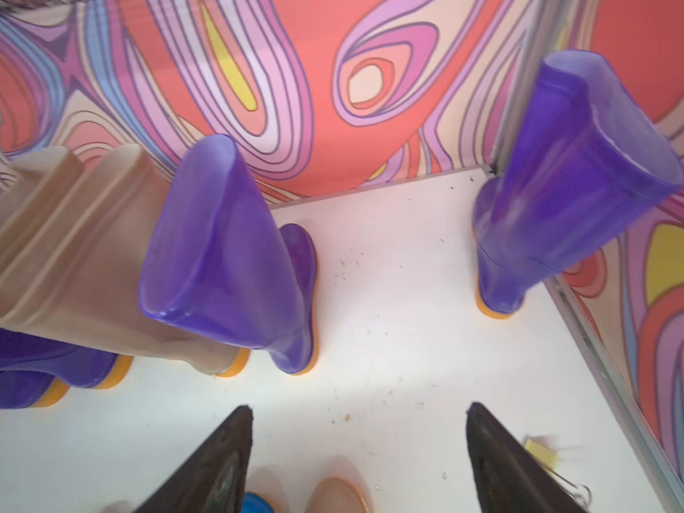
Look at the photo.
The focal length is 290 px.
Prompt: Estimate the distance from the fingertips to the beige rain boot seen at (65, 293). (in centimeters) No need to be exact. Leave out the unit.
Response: 26

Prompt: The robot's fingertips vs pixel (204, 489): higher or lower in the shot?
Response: higher

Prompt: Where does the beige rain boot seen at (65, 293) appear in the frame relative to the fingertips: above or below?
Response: above

